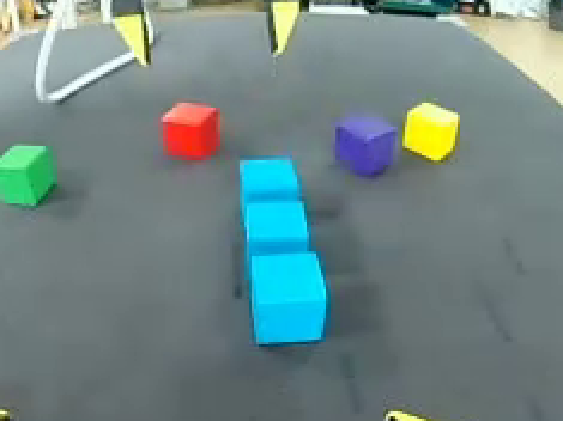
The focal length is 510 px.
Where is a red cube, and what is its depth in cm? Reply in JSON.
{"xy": [188, 123], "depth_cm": 34.5}
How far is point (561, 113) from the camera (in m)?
0.415
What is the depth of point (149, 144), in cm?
38.3
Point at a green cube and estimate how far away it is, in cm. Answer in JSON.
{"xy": [22, 175], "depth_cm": 31.3}
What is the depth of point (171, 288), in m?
0.259
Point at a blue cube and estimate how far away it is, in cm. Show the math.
Pixel: (288, 295)
Edge pixels: (286, 255), (291, 341)
Apparent size = √((291 − 286)² + (341 − 255)²) = 86 px
True size ≈ 3.9 cm
Distance = focal length × true size ÷ apparent size = 510 × 3.9 ÷ 86 = 23.1 cm
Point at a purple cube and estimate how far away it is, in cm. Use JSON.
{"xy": [362, 139], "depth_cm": 31.8}
